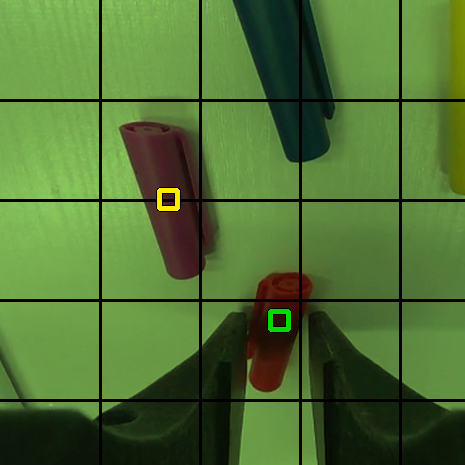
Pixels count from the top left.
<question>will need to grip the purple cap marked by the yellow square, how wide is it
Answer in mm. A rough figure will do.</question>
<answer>About 15mm</answer>
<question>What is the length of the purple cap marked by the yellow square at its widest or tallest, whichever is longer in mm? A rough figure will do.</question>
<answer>About 40mm</answer>
